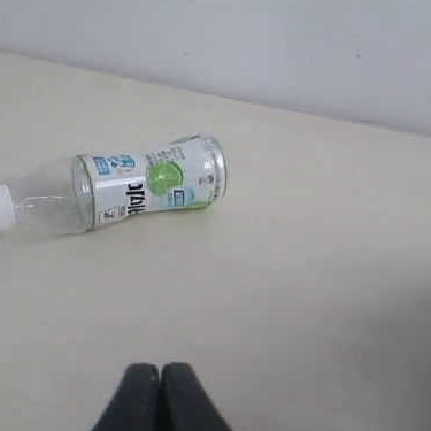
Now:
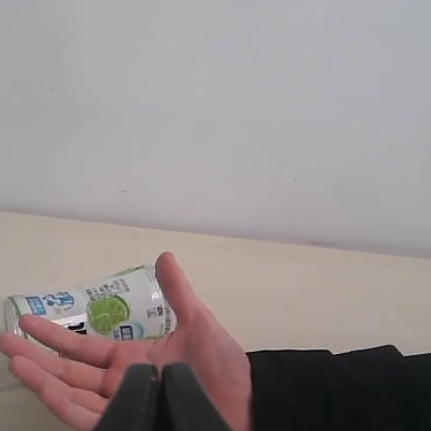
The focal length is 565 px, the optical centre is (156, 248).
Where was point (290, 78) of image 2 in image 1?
out of view
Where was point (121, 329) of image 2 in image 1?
[174, 192]
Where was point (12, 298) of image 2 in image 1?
[80, 156]
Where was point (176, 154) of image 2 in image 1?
[239, 19]
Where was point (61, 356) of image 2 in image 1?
[121, 212]
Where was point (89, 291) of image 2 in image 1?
[148, 156]
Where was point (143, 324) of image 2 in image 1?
[194, 190]
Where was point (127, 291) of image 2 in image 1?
[182, 158]
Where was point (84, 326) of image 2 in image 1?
[142, 188]
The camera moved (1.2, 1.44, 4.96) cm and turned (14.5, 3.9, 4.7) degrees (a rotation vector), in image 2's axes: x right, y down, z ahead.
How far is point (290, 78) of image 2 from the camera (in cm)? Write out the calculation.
In image 1: out of view, so can't triangulate
Estimated depth ≈ 62.6 cm
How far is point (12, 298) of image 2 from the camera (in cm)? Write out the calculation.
In image 1: (80, 156)
Lens distortion: small
Corrected for the turn = (80, 156) rotated by (-14.5, -3.9, -4.7) degrees = (40, 308)
Parallax in x = 40 − 12 = 28 px
Pixels from centre = 40 − 156 = -116 px
Depth = (focal length × move right − pixels from centre × move ahead) ÷ parallax = (565 × 1.2 − (-116) × 4.96) ÷ 28 = (678 − (-575.36)) ÷ 28 = 1253.36 ÷ 28 = 44.8 cm
